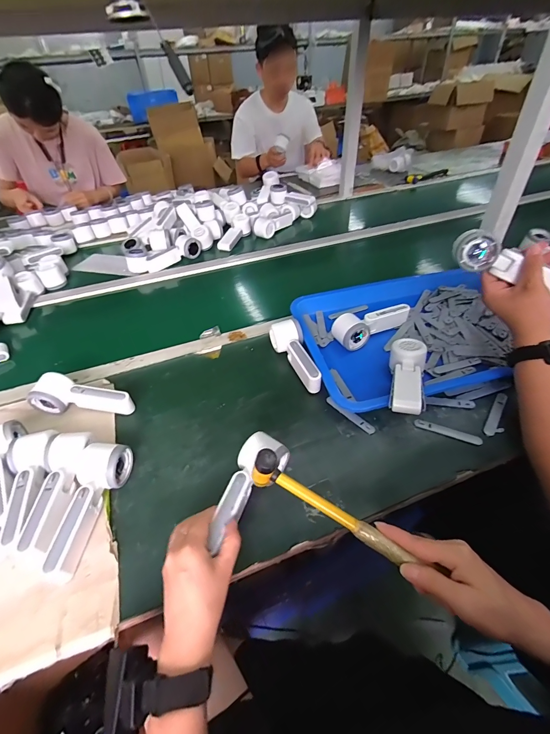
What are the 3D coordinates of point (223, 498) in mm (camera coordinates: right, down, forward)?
(-64, 163, 407)

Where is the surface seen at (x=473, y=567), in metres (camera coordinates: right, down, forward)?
(0.185, 0.187, 0.307)

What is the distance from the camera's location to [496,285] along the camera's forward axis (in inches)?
20.74

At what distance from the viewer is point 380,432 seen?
0.52 metres

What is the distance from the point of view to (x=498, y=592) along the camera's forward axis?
0.960 feet

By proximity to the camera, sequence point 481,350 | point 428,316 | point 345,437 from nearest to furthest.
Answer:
1. point 345,437
2. point 481,350
3. point 428,316

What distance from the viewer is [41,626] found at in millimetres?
361

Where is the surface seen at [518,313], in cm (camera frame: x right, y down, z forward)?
(37.2, -8.1, 50.2)

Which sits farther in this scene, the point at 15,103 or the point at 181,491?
the point at 15,103

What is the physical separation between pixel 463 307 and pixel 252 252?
67.3 cm

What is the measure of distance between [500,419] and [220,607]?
0.48 m

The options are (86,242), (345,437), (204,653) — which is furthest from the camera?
(86,242)

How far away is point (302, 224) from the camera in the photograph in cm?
118.6

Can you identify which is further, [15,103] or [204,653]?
[15,103]

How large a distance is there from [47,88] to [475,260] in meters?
1.49

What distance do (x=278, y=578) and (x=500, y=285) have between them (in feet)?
2.50

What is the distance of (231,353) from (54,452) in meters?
0.34

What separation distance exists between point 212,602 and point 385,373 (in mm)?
443

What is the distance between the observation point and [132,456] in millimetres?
494

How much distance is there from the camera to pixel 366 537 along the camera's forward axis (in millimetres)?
348

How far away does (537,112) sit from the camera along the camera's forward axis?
1.984 feet

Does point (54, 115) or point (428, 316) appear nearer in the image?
point (428, 316)

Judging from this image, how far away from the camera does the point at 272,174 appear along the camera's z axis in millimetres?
1218
